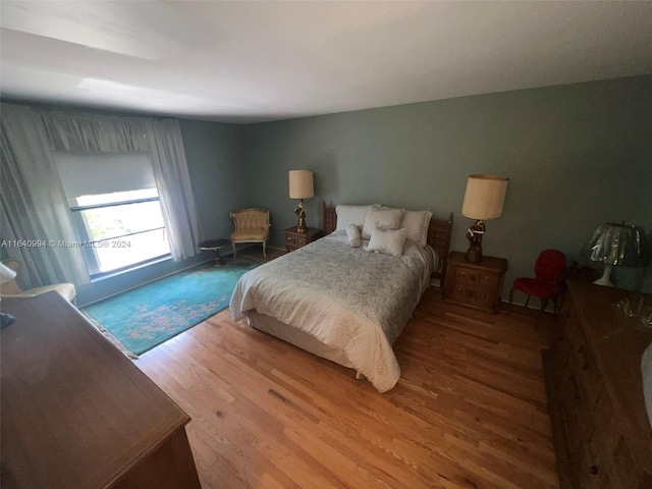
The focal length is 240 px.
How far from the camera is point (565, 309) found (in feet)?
5.79

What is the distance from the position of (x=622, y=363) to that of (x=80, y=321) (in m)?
2.46

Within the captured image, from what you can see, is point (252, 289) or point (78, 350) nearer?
point (78, 350)

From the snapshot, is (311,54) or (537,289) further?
(537,289)

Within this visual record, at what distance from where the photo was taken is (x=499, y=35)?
50.3 inches

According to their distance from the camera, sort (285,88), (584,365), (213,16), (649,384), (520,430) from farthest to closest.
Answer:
(285,88), (520,430), (584,365), (213,16), (649,384)

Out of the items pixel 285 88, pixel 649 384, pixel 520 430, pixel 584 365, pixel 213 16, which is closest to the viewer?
pixel 649 384

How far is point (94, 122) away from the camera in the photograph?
9.18ft

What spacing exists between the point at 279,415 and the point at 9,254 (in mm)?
3122

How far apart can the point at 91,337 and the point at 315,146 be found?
339cm

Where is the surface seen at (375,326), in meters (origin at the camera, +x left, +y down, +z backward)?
(-0.35, 0.57, -1.71)

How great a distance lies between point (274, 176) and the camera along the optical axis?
4.38 m

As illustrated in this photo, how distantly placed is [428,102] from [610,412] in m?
2.92

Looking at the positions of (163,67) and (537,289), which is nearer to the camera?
(163,67)

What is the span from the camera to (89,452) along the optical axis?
0.65m

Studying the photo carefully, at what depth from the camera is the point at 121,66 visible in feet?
5.24

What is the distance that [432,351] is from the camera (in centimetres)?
213

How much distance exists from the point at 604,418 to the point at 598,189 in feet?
7.11

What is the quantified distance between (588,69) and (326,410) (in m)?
3.09

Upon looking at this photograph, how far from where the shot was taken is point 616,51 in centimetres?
149

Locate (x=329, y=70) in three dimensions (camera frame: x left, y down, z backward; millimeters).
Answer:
(-25, -1240, -1747)

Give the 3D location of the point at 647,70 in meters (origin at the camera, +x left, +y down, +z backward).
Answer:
(-2.39, -1.29, -1.82)

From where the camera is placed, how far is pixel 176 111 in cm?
312
